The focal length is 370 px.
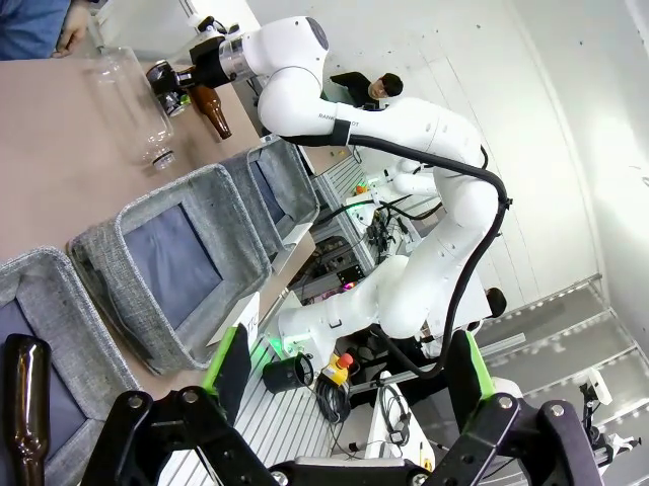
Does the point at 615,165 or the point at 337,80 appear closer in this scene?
the point at 615,165

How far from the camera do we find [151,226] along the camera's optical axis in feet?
1.761

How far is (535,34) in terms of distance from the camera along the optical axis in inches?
92.91

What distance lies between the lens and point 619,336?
7.836 feet

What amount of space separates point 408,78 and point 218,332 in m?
3.101

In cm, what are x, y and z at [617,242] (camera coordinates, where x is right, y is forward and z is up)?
(248.2, 242.6, 5.1)

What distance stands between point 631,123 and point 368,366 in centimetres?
275.1

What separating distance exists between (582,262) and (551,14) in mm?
2365

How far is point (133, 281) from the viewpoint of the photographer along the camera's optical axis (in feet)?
1.223

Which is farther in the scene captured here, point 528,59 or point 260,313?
point 528,59

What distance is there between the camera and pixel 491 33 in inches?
102.78

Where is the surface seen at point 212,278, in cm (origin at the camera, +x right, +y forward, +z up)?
(-19.8, 62.9, -5.4)

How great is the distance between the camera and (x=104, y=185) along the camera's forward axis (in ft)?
1.582

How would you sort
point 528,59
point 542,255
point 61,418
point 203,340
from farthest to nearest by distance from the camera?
1. point 542,255
2. point 528,59
3. point 203,340
4. point 61,418

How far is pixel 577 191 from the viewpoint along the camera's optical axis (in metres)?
2.848

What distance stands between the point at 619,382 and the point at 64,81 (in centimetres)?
335.3

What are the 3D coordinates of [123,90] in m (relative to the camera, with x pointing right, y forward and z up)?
(-0.374, 0.570, 0.294)

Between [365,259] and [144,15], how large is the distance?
1929 mm

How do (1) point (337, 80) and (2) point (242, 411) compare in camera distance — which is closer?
(2) point (242, 411)

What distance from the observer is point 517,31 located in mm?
2520

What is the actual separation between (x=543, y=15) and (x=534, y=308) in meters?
2.811

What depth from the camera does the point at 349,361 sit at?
107.7 centimetres

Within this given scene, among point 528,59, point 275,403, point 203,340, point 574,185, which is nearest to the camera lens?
point 203,340
